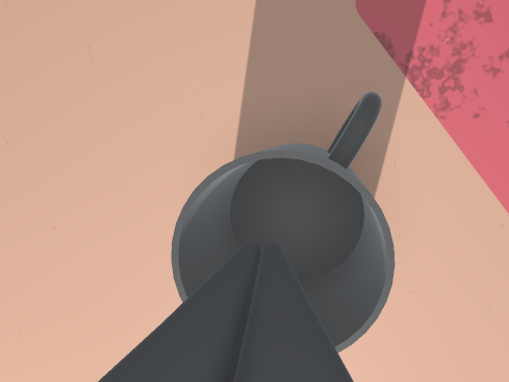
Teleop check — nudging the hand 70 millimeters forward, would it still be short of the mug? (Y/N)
Y

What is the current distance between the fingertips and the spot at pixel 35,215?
207 millimeters

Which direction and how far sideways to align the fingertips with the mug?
Right by 8 millimeters

